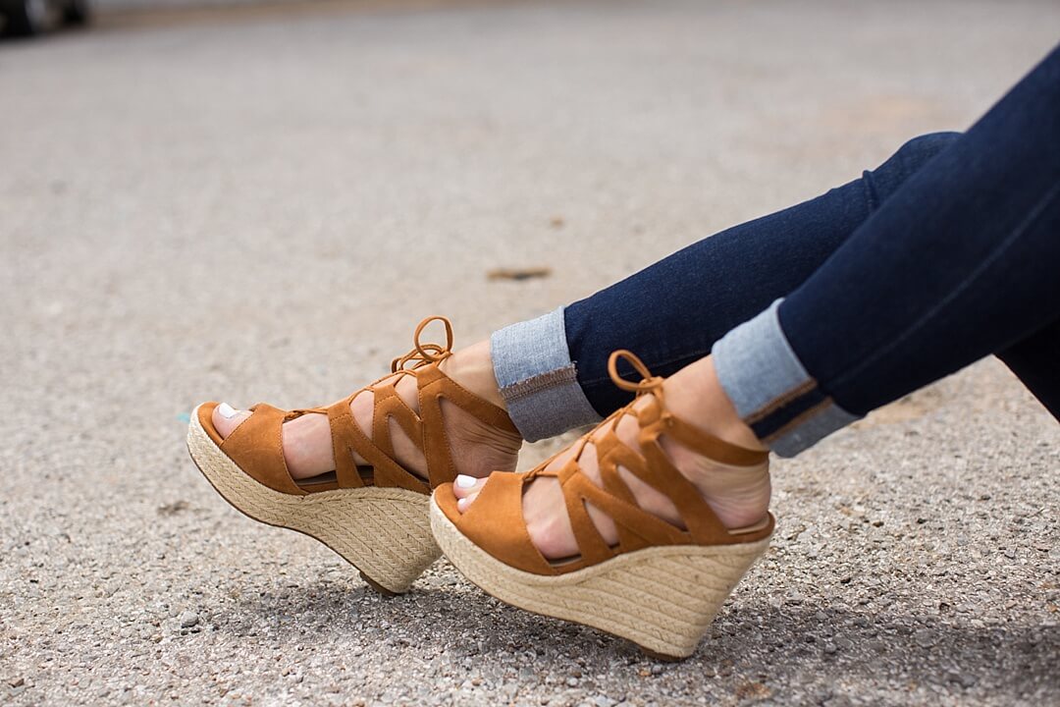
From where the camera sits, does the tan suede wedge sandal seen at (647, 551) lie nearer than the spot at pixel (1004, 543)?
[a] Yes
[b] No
[a] Yes
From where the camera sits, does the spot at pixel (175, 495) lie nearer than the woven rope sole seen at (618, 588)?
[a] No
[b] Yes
[a] No
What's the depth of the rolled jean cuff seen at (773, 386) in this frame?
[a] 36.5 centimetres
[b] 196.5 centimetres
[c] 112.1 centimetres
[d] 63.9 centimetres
[c] 112.1 centimetres
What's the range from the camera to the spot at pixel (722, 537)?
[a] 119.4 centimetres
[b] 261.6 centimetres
[a] 119.4 centimetres
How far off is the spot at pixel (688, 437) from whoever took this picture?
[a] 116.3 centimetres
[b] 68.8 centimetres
[a] 116.3 centimetres
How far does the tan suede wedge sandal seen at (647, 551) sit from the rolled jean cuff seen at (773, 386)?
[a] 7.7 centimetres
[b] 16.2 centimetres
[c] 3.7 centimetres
[b] 16.2 centimetres
